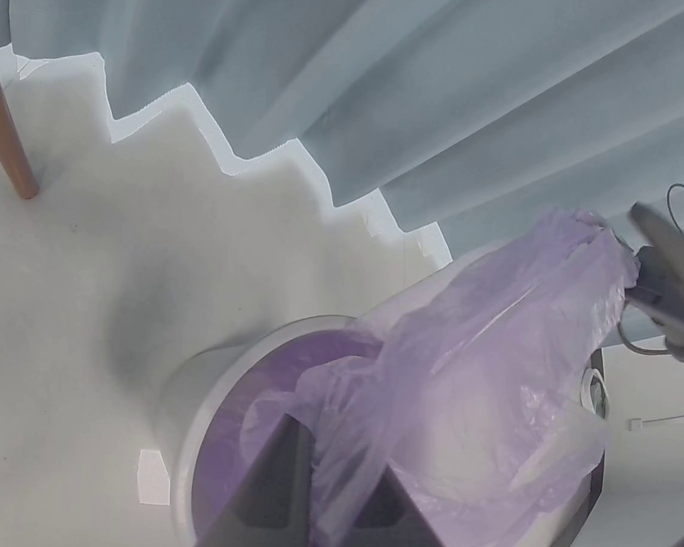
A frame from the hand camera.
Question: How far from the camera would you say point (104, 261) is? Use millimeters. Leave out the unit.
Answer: 317

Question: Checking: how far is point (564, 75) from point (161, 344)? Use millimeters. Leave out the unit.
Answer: 560

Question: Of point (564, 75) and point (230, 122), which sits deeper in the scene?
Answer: point (230, 122)

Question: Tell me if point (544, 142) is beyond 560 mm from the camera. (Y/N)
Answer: N

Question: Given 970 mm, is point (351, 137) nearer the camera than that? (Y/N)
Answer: Y

